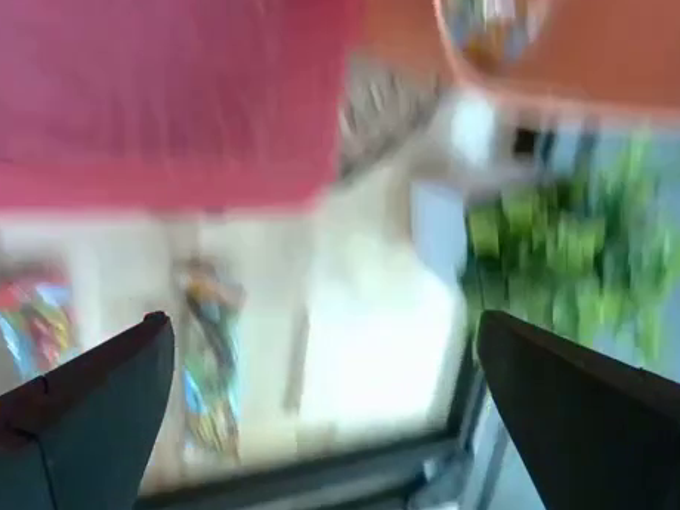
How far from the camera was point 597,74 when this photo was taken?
10.59 inches

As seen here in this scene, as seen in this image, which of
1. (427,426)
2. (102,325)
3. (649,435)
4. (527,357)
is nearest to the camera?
(649,435)

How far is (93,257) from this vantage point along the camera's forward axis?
24.7 cm

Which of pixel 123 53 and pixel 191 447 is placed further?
pixel 191 447

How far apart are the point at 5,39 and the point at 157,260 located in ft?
0.412

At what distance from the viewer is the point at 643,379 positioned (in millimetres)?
78

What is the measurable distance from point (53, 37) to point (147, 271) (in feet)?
0.404

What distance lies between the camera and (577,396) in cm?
8.0

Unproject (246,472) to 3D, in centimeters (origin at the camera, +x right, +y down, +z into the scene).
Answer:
(-7.0, 16.0, 34.9)

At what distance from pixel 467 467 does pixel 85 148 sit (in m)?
0.385

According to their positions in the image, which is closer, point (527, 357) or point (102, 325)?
point (527, 357)

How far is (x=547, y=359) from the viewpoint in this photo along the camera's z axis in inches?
3.42

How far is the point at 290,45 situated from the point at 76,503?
23.5 centimetres

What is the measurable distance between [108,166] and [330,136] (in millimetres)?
122

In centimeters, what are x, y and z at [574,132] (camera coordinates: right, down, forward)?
(15.4, -8.1, 33.4)

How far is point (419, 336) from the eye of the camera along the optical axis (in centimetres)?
37.3

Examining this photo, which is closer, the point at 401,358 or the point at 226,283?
the point at 226,283

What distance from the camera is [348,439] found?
38.1 cm

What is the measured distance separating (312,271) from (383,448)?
0.594 feet

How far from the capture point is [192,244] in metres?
0.269

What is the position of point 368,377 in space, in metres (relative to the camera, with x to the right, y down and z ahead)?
(0.021, 0.092, 0.366)

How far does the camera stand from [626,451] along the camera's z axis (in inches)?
2.81

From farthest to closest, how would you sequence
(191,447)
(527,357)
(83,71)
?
(191,447), (83,71), (527,357)
